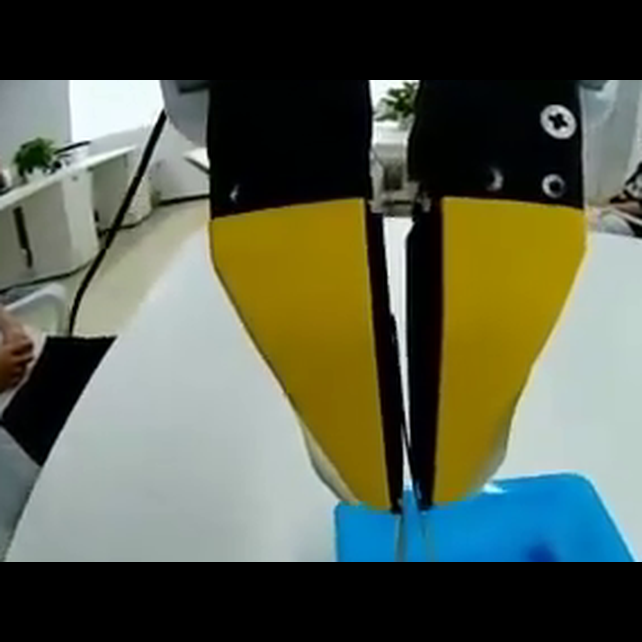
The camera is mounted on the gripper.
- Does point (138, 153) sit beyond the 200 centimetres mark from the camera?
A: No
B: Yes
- B
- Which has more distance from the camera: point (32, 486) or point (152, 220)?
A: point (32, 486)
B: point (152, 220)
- B
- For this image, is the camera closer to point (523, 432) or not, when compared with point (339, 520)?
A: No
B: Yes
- A
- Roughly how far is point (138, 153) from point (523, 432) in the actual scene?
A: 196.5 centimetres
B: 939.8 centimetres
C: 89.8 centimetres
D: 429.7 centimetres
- D
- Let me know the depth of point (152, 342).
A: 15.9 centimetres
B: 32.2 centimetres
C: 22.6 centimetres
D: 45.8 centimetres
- D
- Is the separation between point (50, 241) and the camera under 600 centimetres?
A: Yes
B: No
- A
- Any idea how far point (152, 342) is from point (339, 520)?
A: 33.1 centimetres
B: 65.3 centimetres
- A
